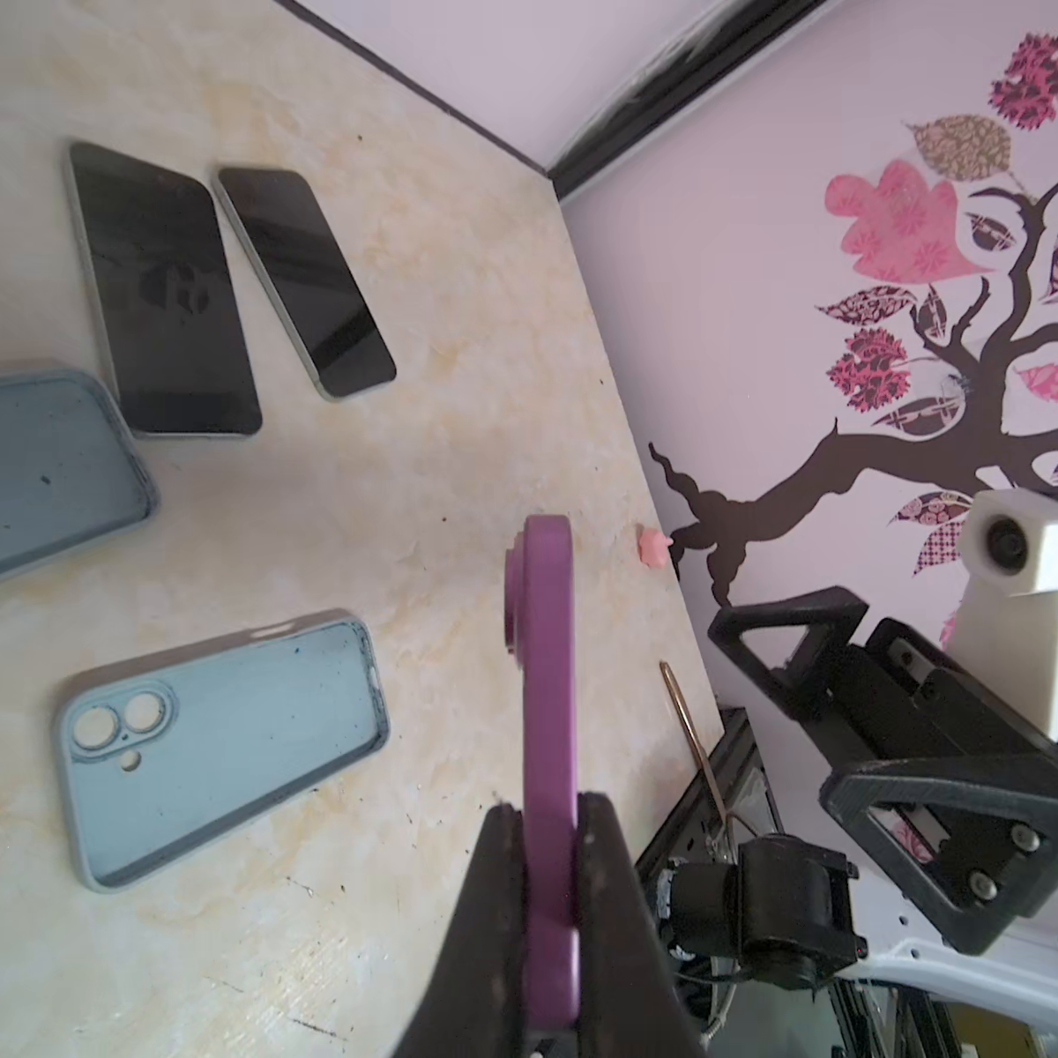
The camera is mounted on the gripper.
Question: Let me know whether the phone case at 270,714 exceeds 10 centimeters in width. Write 1 for yes and 0 for no.
Answer: 0

Question: For this image, determine the depth of the phone case at 270,714. (in centimetres)
Answer: 29.8

